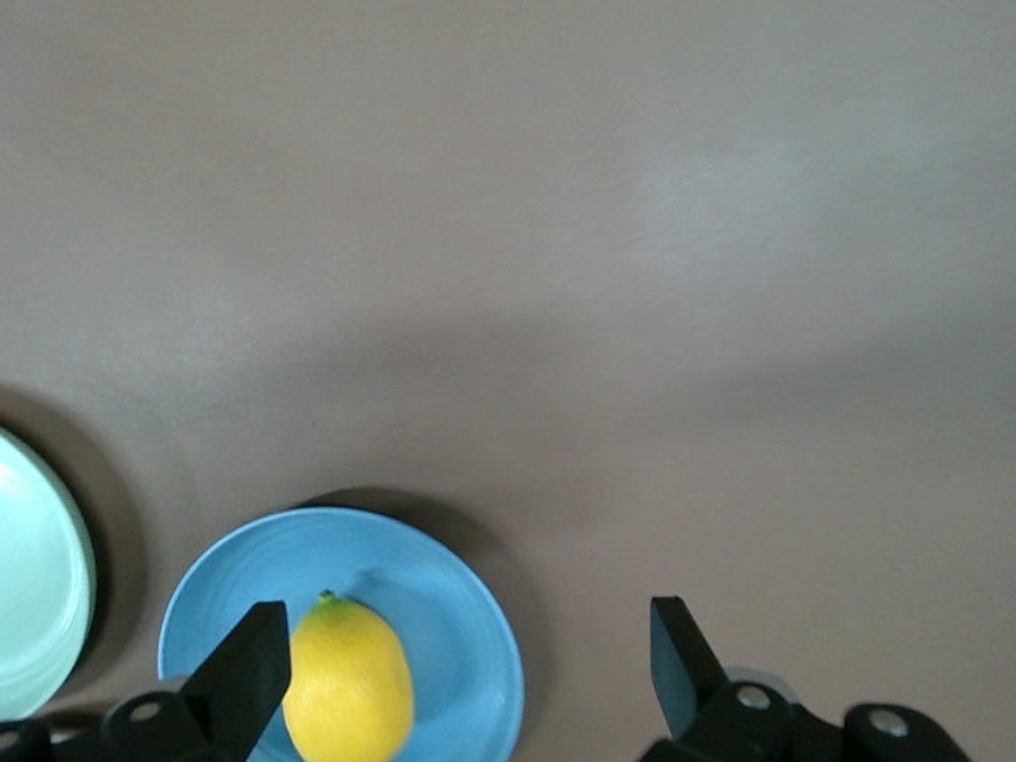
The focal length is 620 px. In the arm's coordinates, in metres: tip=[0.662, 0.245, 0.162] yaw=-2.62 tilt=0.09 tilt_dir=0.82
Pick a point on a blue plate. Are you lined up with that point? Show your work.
Blue plate: pixel (288, 556)
Where the gripper would land: (514, 451)
Offset right in the image ≈ -0.125 m
Offset up in the image ≈ -0.059 m
Image right, in the arm's axes = (cos(yaw), sin(yaw)) = (cos(-2.62), sin(-2.62)) = (-0.867, -0.498)
Image up, in the arm's axes = (-sin(yaw), cos(yaw)) = (0.498, -0.867)
Move = offset right × image right + offset up × image up = -0.125 × (-0.867, -0.498) + (-0.059) × (0.498, -0.867) = (0.079, 0.113) m
New position = tip + move = (0.662, 0.245) + (0.079, 0.113) = (0.741, 0.358) m
Distance to move = √(0.079² + 0.113²) = 0.138 m
Lined up (within 0.02 m)? 0.138 ≥ 0.02, so no
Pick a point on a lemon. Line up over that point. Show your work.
Lemon: pixel (346, 705)
Where the gripper would land: (514, 451)
Offset right in the image ≈ -0.081 m
Offset up in the image ≈ -0.117 m
Image right, in the arm's axes = (cos(yaw), sin(yaw)) = (cos(-2.62), sin(-2.62)) = (-0.867, -0.498)
Image up, in the arm's axes = (-sin(yaw), cos(yaw)) = (0.498, -0.867)
Move = offset right × image right + offset up × image up = -0.081 × (-0.867, -0.498) + (-0.117) × (0.498, -0.867) = (0.012, 0.142) m
New position = tip + move = (0.662, 0.245) + (0.012, 0.142) = (0.674, 0.387) m
Distance to move = √(0.012² + 0.142²) = 0.143 m
Lined up already (within 0.02 m)? 0.143 ≥ 0.02, so no
